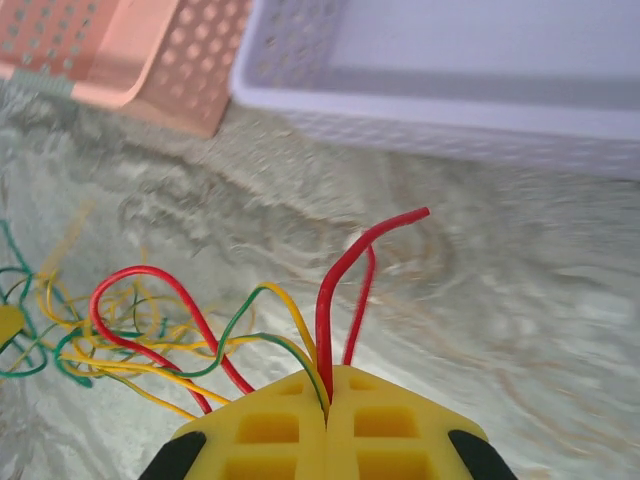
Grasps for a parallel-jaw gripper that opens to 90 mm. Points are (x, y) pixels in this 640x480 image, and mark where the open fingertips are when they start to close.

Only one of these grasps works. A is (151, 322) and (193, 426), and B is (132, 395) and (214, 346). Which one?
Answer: A

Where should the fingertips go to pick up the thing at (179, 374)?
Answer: [[145, 396], [175, 325]]

